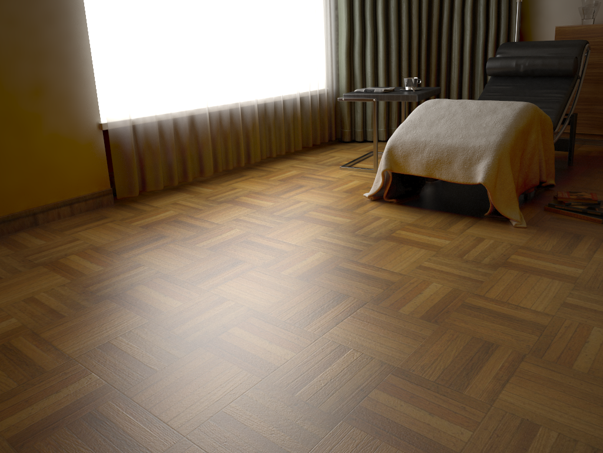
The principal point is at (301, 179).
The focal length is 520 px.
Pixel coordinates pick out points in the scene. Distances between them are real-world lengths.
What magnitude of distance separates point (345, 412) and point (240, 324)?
52cm

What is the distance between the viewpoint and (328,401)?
4.23ft

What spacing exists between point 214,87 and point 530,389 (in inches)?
104

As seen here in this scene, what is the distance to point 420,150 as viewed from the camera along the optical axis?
103 inches

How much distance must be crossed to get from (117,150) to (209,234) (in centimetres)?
87

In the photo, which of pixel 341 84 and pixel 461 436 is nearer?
pixel 461 436

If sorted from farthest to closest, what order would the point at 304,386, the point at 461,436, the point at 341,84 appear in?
1. the point at 341,84
2. the point at 304,386
3. the point at 461,436

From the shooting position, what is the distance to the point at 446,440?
115 cm

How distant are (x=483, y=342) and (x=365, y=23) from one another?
3.27m

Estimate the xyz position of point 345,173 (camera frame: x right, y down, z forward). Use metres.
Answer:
(0.30, -0.04, 3.51)

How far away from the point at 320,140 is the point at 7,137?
8.02 feet

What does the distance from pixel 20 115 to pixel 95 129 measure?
404mm

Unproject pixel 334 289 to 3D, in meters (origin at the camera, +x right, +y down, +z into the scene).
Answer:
(0.12, 0.39, 1.87)

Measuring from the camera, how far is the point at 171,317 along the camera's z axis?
5.67 ft

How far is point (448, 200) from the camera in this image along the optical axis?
2.83 m

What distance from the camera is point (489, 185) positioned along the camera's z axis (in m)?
2.36

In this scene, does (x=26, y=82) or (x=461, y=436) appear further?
(x=26, y=82)

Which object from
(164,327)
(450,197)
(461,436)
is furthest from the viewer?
(450,197)

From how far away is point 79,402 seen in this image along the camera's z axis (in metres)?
1.33

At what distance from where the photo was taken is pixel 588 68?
3.91 m

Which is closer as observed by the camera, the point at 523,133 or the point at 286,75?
the point at 523,133

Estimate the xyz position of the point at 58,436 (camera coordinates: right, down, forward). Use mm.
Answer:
(-569, 600, 1215)

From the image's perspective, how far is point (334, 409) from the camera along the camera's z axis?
126 centimetres
